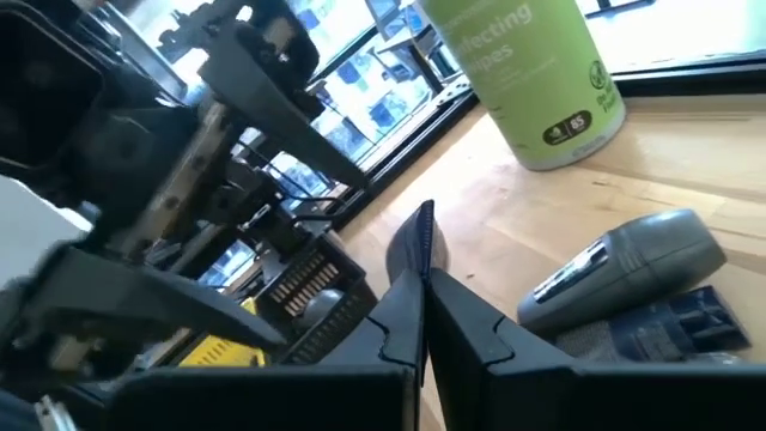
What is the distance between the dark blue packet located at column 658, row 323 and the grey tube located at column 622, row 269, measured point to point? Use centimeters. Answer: 2.9 centimeters.
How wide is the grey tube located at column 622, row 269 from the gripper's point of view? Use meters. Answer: 0.040 meters.
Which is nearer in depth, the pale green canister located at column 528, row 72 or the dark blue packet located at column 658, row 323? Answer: The dark blue packet.
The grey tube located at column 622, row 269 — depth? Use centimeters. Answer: 19.4 centimeters.
